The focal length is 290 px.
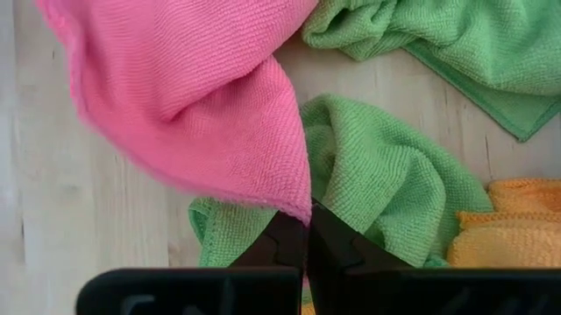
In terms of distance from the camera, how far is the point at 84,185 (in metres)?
0.18

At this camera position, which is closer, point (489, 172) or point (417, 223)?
point (417, 223)

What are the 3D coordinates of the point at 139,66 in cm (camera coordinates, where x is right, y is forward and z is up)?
(-6.8, 13.8, 4.6)

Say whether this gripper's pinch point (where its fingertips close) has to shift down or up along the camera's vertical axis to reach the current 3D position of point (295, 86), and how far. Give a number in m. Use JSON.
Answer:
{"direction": "up", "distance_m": 0.063}

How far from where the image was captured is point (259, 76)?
13.4 cm

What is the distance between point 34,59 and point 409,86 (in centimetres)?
23.5

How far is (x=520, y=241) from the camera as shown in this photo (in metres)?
0.12

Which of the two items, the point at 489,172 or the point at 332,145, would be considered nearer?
the point at 332,145

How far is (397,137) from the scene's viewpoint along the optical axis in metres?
0.15

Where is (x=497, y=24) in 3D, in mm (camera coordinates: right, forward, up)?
(114, 146, 71)

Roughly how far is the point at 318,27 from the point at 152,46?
3.32 inches

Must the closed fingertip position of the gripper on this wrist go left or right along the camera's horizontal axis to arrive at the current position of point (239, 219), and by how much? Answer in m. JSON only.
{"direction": "left", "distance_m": 0.029}

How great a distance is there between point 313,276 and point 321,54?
0.13 metres

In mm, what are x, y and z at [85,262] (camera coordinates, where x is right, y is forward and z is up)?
(-120, 175, -64)

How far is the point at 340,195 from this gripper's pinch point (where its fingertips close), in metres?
0.03

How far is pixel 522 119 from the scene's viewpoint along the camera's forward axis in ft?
0.54

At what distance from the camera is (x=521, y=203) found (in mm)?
150

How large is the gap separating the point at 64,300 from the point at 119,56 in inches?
6.03

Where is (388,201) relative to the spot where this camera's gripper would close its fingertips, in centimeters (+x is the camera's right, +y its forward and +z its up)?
(4.1, 2.4, -0.1)

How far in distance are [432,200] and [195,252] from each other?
0.14 metres

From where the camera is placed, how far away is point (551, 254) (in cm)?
10.6

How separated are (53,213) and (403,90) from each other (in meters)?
0.23

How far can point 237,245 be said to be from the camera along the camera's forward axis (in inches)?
5.39

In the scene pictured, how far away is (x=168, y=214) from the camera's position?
17.4 centimetres
